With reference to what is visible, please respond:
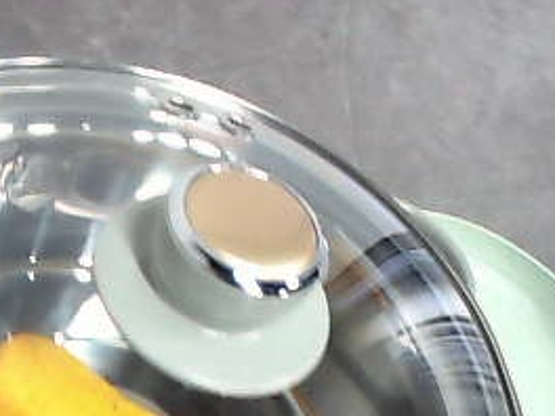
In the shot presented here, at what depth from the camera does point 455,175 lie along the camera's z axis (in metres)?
0.66

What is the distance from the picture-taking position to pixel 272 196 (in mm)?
266

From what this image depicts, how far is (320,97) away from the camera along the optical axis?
657 millimetres

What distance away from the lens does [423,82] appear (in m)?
0.72

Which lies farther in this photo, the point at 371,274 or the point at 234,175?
the point at 371,274

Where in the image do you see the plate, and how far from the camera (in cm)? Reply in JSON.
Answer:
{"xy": [545, 383], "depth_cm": 54.7}

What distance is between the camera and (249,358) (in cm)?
25.2

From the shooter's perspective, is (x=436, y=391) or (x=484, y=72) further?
(x=484, y=72)

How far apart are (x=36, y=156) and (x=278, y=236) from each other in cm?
11.8

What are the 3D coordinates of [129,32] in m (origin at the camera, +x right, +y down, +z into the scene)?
(-0.094, -0.111, 0.618)

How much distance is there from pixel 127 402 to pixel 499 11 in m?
0.63

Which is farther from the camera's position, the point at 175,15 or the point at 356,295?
the point at 175,15

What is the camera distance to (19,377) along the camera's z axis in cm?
31.2

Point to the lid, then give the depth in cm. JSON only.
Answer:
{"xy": [169, 324], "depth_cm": 25.0}

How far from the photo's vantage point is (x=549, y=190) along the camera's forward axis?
2.278 feet

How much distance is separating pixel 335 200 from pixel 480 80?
0.43 metres

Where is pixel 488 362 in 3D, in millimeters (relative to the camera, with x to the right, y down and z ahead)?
(73, 53, 328)

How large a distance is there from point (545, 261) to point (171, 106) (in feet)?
1.18

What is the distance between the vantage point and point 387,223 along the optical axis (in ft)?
1.17
